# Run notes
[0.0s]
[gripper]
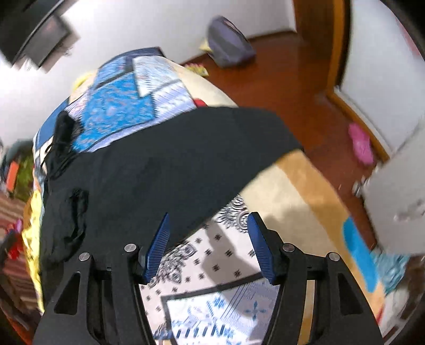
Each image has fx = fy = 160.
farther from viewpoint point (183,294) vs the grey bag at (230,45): grey bag at (230,45)
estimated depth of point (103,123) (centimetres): 36.8
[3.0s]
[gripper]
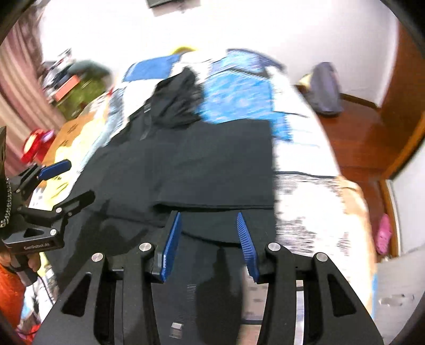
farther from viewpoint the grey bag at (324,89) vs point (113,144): grey bag at (324,89)
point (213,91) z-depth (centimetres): 43.8
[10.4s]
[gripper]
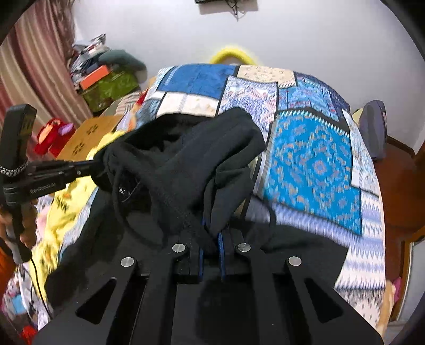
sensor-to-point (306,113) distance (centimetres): 31.2
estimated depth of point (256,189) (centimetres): 25.1
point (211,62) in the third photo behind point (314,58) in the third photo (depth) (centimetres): 33.1
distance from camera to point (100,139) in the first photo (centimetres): 31.6
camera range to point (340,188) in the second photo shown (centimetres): 24.0
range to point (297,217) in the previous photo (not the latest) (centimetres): 22.8
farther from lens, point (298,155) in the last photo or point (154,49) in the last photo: point (154,49) in the last photo
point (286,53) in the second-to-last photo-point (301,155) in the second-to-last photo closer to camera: point (301,155) in the second-to-last photo
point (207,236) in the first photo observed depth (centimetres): 16.1
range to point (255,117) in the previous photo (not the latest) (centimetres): 39.9
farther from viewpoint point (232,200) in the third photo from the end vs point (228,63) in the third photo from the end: point (228,63) in the third photo from the end
